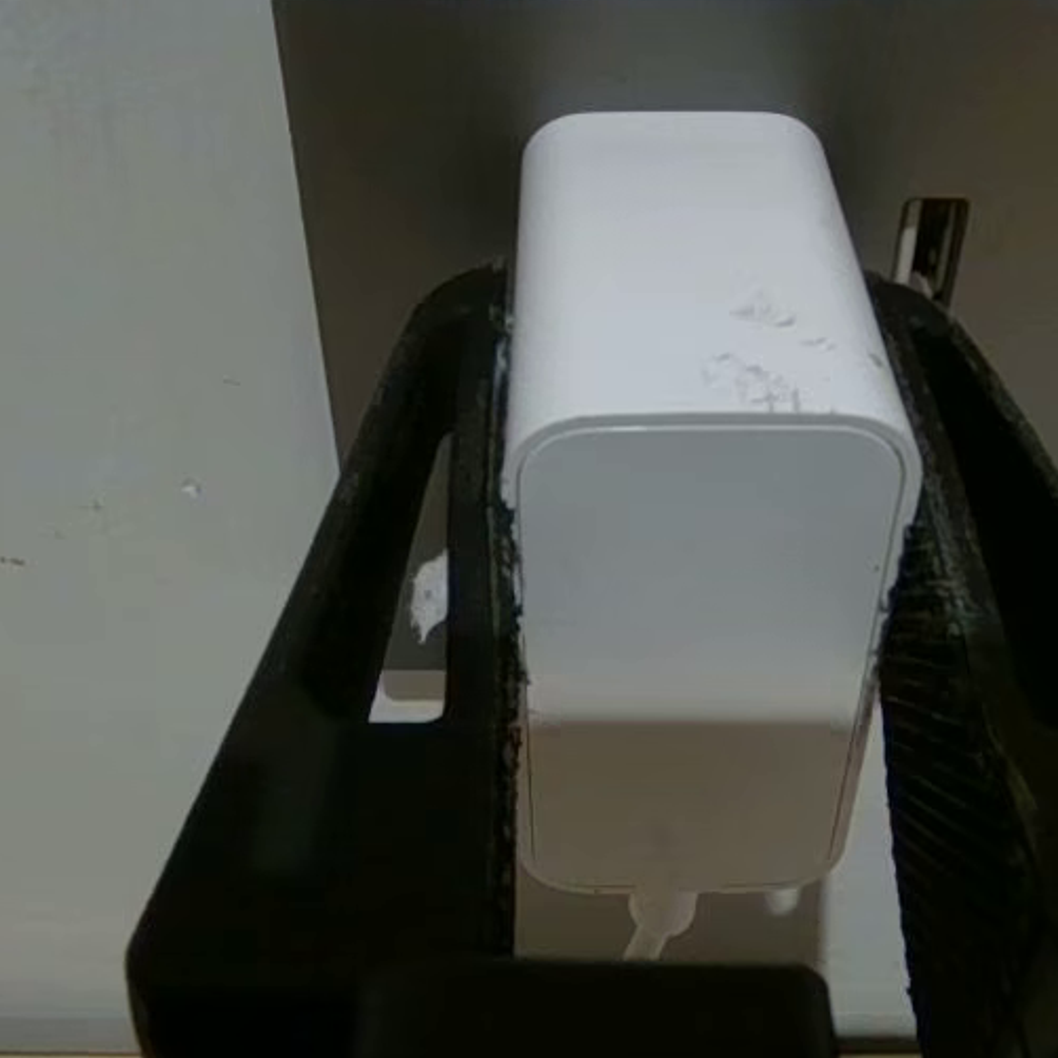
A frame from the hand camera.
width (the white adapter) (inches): 1.1
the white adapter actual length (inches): 2.8
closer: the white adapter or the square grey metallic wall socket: white adapter
